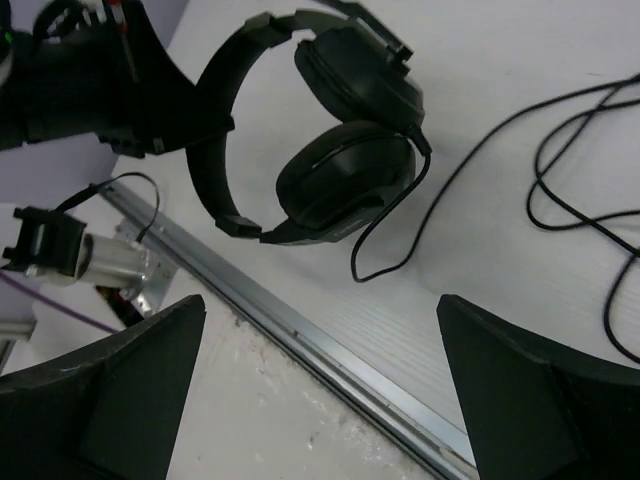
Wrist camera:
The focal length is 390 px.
What's the z-distance of point <89, 127> from the camera?
Options: 10 inches | 5 inches | 18 inches | 34 inches
10 inches

Answer this for the image: point <479, 69> closer to the camera than point <72, 59>?
Options: No | Yes
No

What distance is point <556, 294> from the camera at?
Options: 10 inches | 20 inches | 3 inches | 5 inches
10 inches

distance from camera to point <234, 348>?
Options: 11 inches | 16 inches | 8 inches
16 inches

Give the 3D distance separating point <89, 127> and point <547, 167>.
Options: 12 inches | 19 inches
12 inches

Give me the range from the camera to point <547, 167>.
Options: 53 inches | 24 inches | 11 inches | 115 inches
11 inches

What's the distance from my viewpoint to point <530, 260>?
Options: 16 inches | 11 inches | 7 inches
11 inches

